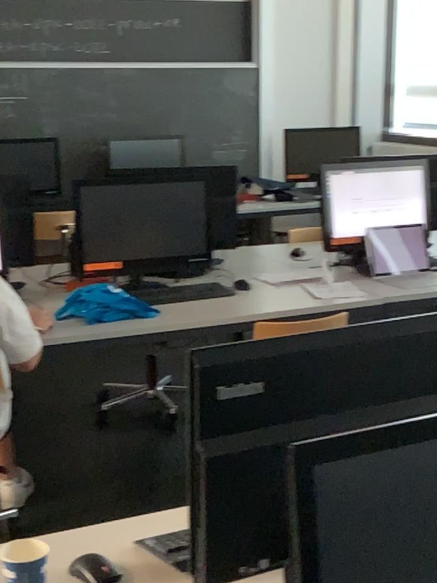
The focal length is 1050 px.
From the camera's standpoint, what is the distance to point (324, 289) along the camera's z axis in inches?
170

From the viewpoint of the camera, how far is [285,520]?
3.86 ft

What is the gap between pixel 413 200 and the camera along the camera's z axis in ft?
16.0

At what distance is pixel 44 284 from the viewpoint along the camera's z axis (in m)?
4.60

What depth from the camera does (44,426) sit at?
4.78 metres

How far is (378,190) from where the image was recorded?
4784mm

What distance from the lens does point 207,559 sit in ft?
5.34

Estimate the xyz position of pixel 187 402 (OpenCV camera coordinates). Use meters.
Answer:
(-0.05, 0.16, 1.56)

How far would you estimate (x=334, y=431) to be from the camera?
1.27 m

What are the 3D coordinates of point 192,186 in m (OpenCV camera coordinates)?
(-0.12, -0.47, 4.75)

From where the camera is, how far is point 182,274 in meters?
4.42
